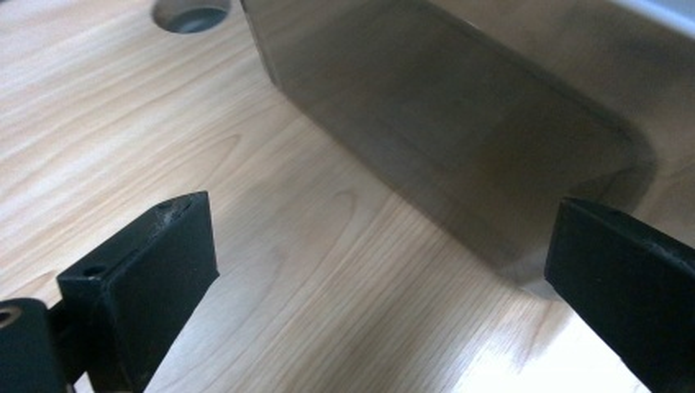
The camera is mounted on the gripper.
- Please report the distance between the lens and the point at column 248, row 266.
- 15.1 centimetres
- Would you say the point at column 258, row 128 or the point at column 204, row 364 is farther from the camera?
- The point at column 258, row 128
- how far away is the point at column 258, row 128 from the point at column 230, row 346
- 10.5 centimetres
